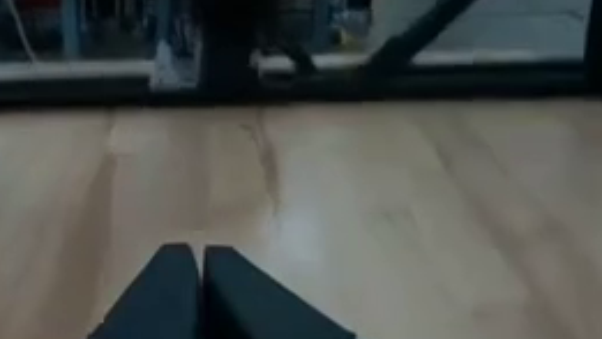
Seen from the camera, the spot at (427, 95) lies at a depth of 29 inches.
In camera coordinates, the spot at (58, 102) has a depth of 28 inches.
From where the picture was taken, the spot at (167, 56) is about 29 inches away.
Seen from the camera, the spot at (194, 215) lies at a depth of 20 inches.
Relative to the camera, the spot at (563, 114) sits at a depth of 28 inches.
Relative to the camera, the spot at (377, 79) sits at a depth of 29 inches.
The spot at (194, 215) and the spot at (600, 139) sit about 14 inches from each other.
